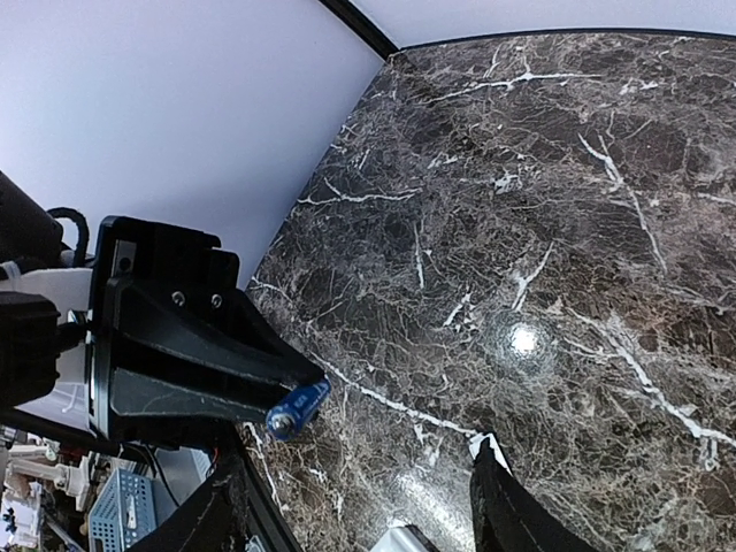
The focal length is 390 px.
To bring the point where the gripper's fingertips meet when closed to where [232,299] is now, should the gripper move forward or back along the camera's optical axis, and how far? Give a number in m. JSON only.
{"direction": "forward", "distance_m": 0.077}

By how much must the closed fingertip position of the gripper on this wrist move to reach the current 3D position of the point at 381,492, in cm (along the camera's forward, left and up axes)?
(24.6, -2.3, -15.5)

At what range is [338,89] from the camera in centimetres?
71.7

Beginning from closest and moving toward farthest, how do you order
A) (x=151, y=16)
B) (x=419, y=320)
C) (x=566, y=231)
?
(x=566, y=231)
(x=419, y=320)
(x=151, y=16)

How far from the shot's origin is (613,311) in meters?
0.26

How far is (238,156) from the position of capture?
2.169 feet

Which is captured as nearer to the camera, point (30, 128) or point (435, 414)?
point (435, 414)

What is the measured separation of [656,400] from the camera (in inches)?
8.30

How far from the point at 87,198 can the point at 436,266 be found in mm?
562

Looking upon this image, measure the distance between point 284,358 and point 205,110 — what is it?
615mm

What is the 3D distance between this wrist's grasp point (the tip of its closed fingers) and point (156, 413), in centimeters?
8.2

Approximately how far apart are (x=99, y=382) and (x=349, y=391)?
315mm

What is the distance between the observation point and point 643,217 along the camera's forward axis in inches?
10.39

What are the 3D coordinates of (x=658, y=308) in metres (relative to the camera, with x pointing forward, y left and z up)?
(0.233, -0.224, -0.024)

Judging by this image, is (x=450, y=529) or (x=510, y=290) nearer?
(x=450, y=529)

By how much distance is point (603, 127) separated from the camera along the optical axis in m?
0.32

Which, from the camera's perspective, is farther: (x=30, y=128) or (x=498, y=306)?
(x=30, y=128)

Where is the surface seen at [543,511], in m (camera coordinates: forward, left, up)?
(0.063, -0.037, -0.047)

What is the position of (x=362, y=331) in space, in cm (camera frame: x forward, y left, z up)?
(44.6, -0.6, -6.2)

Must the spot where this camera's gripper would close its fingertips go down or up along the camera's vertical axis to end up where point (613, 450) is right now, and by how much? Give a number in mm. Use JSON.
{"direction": "down", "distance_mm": 70}

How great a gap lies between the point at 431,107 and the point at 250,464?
567 millimetres

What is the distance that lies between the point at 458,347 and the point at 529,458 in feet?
0.40

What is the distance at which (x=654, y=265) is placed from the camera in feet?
0.80

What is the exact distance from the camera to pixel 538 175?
1.169ft

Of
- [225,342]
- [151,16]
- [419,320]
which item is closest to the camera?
[225,342]

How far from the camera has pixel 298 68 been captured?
2.180 feet

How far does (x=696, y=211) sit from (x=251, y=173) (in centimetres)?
66.1
